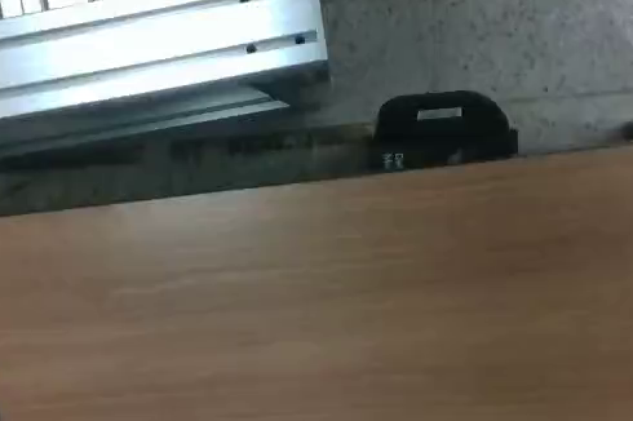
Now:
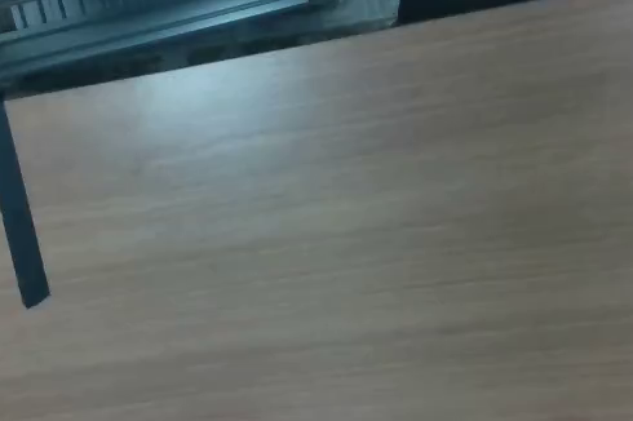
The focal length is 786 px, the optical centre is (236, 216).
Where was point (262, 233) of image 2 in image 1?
[227, 370]
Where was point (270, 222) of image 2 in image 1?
[236, 360]
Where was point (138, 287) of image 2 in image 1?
[95, 419]
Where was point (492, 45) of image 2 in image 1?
[466, 198]
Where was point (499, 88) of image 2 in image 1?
[472, 240]
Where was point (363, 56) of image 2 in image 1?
[337, 199]
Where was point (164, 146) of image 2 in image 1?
[131, 275]
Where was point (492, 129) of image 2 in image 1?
[465, 281]
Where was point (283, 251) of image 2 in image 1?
[247, 390]
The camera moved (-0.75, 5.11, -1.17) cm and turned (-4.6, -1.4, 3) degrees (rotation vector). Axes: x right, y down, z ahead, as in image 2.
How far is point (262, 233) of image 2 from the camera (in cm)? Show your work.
Match in image 1: (227, 370)
Lens distortion: small
Corrected for the turn = (227, 370) rotated by (4.6, 1.4, -3) degrees = (253, 305)
Disparity in y = 305 - 233 = 72 px
Pixels from centre = 305 - 216 = 89 px
Depth = (focal length · move down - pixels from centre · move ahead) / disparity = (786 · 5.11 - 89 · (-1.17)) / 72 = (4016.46 - (-104.13)) / 72 = 4120.59 / 72 = 57.2 cm
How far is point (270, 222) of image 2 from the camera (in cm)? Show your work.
Match in image 1: (236, 360)
Lens distortion: small
Corrected for the turn = (236, 360) rotated by (4.6, 1.4, -3) degrees = (261, 295)
Disparity in y = 295 - 222 = 73 px
Pixels from centre = 295 - 216 = 79 px
Depth = (focal length · move down - pixels from centre · move ahead) / disparity = (786 · 5.11 - 79 · (-1.17)) / 73 = (4016.46 - (-92.43)) / 73 = 4108.89 / 73 = 56.3 cm
